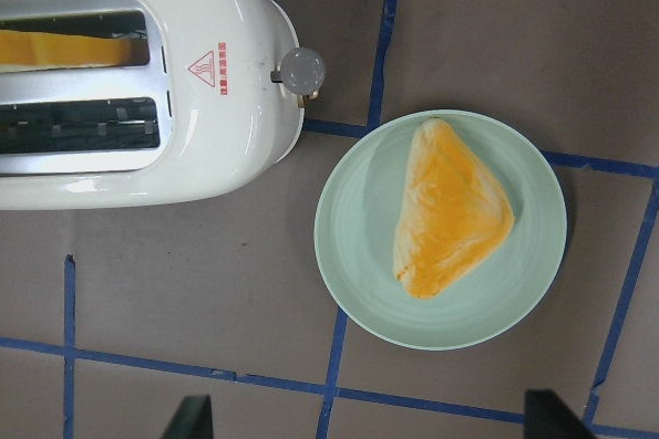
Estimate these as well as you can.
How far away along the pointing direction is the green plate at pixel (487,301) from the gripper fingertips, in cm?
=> 27.4
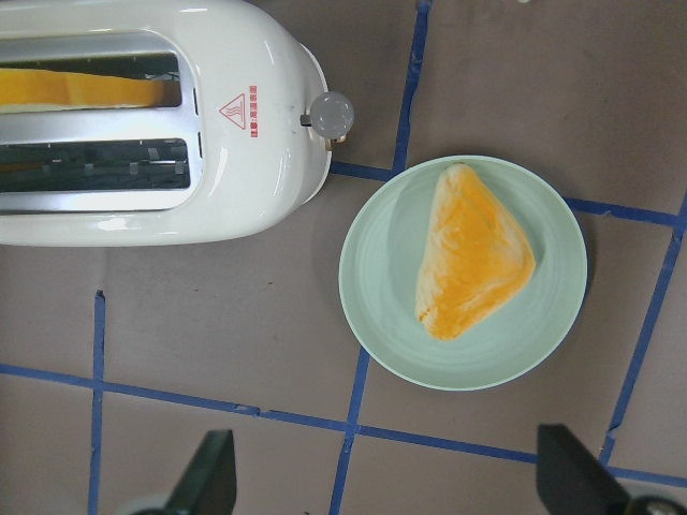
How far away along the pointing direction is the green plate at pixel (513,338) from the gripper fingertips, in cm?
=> 26.8
